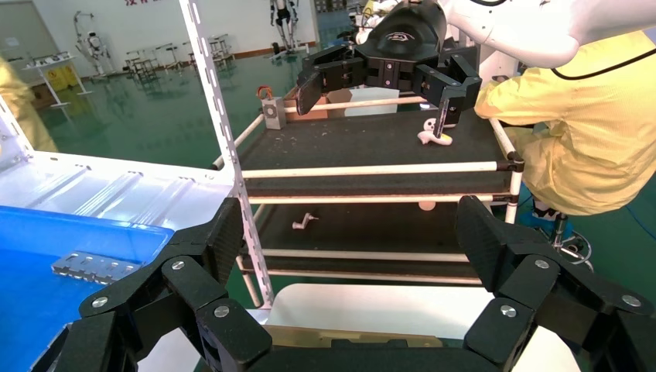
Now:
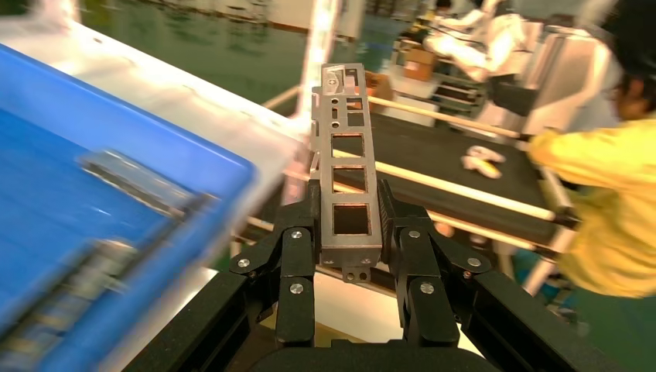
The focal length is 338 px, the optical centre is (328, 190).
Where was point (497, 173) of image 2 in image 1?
[449, 139]
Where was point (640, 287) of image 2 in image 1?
[619, 198]
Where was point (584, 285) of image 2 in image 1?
[572, 212]
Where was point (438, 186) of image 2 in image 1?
[393, 171]
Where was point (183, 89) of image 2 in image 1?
[130, 174]
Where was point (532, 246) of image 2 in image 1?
[493, 196]
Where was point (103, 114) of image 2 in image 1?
[59, 228]
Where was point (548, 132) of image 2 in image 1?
[489, 84]
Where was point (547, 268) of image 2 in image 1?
[514, 211]
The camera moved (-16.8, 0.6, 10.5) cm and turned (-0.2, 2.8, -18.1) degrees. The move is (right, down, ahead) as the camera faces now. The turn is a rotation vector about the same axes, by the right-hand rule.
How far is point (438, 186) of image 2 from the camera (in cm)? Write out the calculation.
Same point in image 1: (393, 171)
Lens distortion: small
Without the rotation = (393, 171) rotated by (0.2, -2.8, 18.1) degrees = (379, 188)
Shift in x = 379 - 438 = -59 px
Pixels from centre = 379 - 328 = 51 px
Depth = (focal length * move right - pixels from centre * move ahead) / shift = (338 * (-16.8) - 51 * 10.5) / (-59) = (-5678.4 - 535.5) / (-59) = -6213.9 / (-59) = 105.3 cm
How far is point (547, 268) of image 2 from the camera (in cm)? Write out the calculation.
Same point in image 1: (514, 211)
Lens distortion: small
Without the rotation = (514, 211) rotated by (0.2, -2.8, 18.1) degrees = (478, 262)
Shift in x = 478 - 547 = -69 px
Pixels from centre = 478 - 328 = 150 px
Depth = (focal length * move right - pixels from centre * move ahead) / shift = (338 * (-16.8) - 150 * 10.5) / (-69) = (-5678.4 - 1575) / (-69) = -7253.4 / (-69) = 105.1 cm
